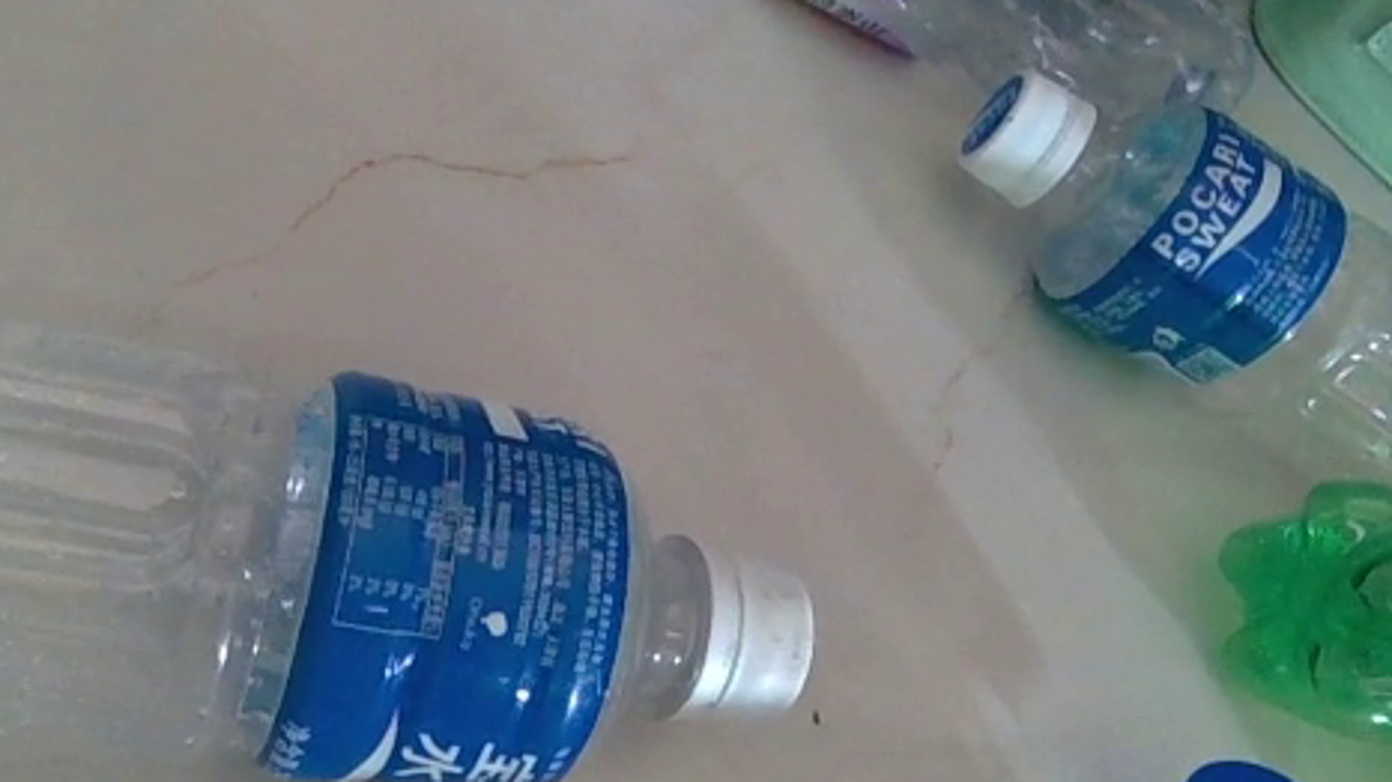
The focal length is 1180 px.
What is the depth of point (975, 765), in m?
0.259
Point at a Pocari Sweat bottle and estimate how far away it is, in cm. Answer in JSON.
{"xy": [13, 529], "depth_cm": 20.2}
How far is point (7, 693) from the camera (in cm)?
19.1
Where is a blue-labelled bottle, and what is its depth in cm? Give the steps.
Pixel: (1193, 252)
Endpoints: (1186, 380), (1316, 176)
Size in the image = sqrt((1316 - 1186)^2 + (380 - 176)^2) = 242 px
Real size: about 5.9 cm
Distance from the camera = focal length * real size / size in the image = 1180 * 5.9 / 242 = 28.8 cm
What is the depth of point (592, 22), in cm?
31.1
